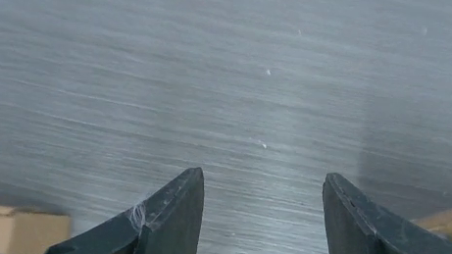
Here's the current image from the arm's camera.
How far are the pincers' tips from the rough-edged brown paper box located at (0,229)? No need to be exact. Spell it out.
twenty-one centimetres
